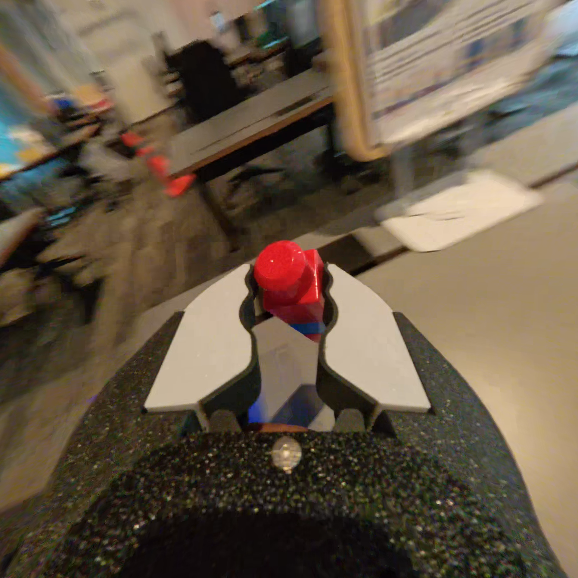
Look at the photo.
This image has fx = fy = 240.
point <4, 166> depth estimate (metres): 3.18
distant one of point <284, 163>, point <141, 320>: point <284, 163>
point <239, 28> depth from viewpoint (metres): 4.38
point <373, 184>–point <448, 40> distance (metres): 1.71
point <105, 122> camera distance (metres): 4.29
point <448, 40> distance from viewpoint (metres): 0.34
